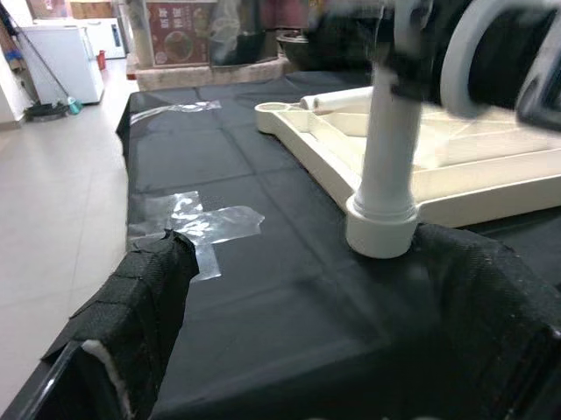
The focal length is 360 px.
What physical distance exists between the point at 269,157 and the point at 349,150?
4.47 inches

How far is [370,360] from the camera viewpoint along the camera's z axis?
22.8 centimetres

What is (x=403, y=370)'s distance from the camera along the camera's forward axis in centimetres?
23.4

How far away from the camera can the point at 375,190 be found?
277mm

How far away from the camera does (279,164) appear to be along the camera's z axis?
1.561 feet

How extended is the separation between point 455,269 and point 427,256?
0.047 ft

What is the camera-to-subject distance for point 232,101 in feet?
2.473

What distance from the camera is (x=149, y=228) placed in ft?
1.131

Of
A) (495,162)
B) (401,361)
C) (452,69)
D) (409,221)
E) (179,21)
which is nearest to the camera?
(452,69)

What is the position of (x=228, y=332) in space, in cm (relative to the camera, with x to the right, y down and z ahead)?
(-3.9, 8.0, 23.8)

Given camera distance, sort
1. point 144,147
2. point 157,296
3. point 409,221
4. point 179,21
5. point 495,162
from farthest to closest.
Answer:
point 179,21, point 144,147, point 495,162, point 409,221, point 157,296

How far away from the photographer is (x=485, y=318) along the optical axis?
0.241ft

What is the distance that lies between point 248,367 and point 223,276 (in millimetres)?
85

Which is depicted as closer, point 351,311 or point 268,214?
point 351,311

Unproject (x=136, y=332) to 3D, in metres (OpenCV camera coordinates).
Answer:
(-0.029, 0.023, 0.068)

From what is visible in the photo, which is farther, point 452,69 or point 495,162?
point 495,162

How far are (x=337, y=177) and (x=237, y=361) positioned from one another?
0.718 ft

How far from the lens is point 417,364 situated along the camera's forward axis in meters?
0.236

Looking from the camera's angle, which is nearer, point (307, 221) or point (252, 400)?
point (252, 400)

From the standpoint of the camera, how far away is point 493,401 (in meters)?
0.070

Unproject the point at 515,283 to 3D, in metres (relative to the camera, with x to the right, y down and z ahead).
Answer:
(0.043, 0.014, 0.068)

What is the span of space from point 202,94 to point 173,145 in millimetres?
329

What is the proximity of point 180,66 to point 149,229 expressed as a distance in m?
0.992
